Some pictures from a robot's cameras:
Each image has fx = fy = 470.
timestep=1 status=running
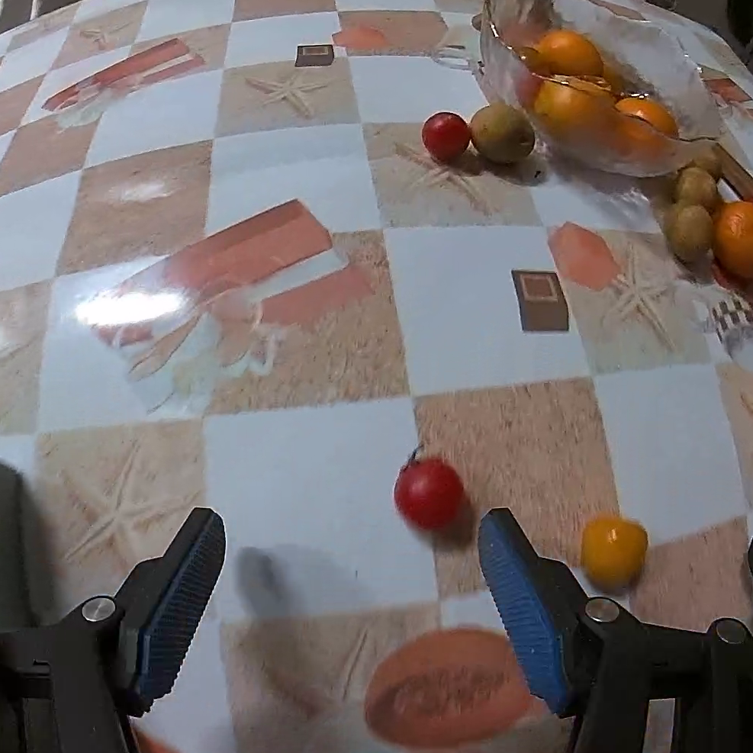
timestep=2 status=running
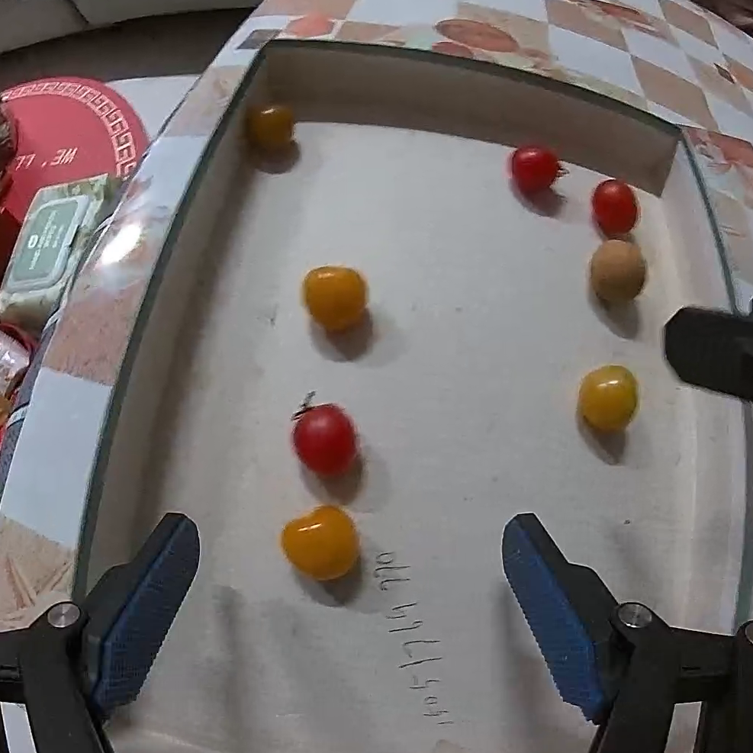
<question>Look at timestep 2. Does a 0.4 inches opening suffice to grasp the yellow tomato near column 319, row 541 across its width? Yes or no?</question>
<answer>No.</answer>
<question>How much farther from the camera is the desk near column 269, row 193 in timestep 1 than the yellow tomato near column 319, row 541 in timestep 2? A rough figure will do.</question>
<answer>2 inches.</answer>
